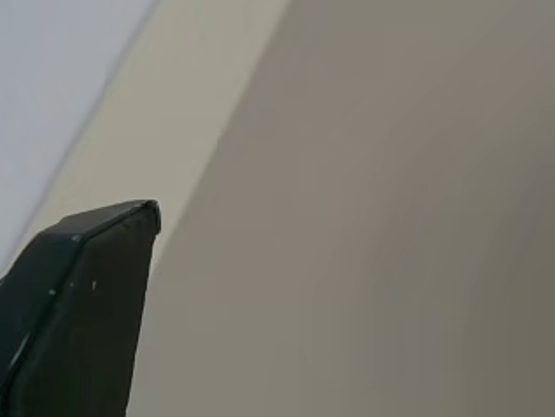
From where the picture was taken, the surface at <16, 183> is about 511 millimeters away.
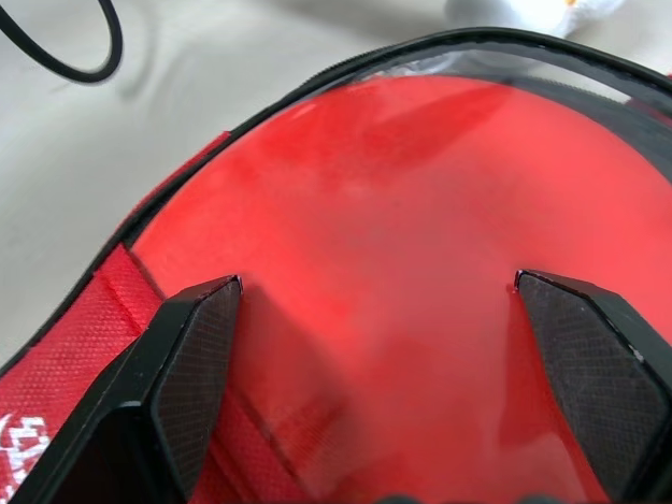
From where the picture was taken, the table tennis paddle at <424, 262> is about 109 millimeters away.
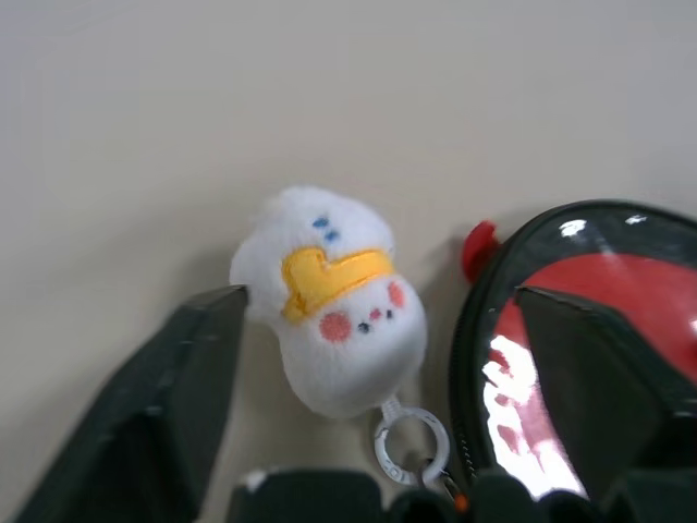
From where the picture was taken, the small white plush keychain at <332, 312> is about 116 millimeters away.
